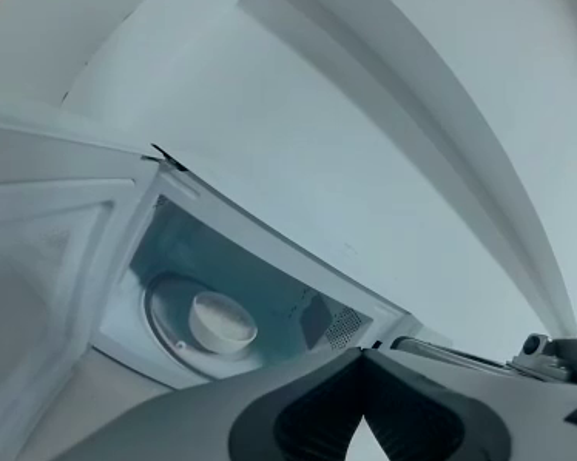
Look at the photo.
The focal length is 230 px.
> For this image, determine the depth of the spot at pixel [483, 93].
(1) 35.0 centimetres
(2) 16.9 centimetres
(1) 35.0 centimetres
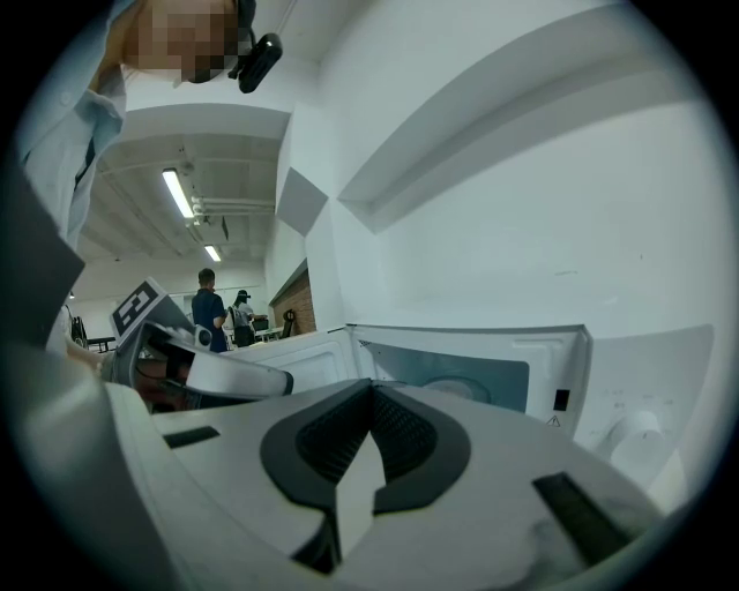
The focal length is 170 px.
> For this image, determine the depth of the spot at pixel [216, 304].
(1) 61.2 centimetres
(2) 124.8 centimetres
(2) 124.8 centimetres
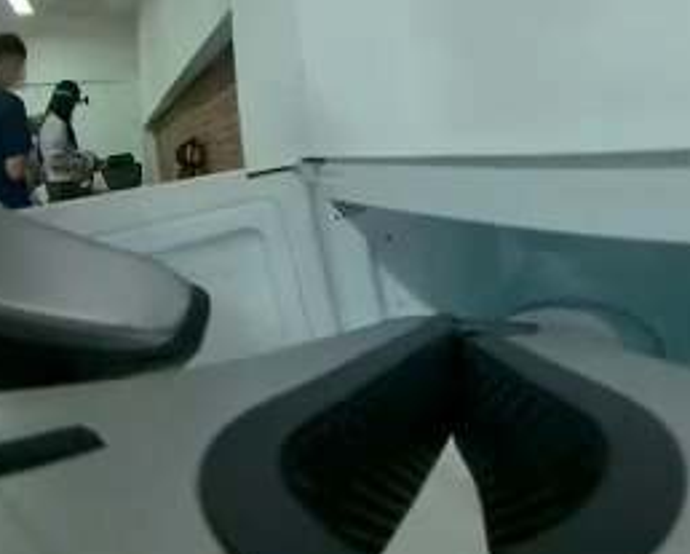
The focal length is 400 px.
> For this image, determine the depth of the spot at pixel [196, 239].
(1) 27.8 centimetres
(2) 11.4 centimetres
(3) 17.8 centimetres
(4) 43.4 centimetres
(1) 27.8 centimetres
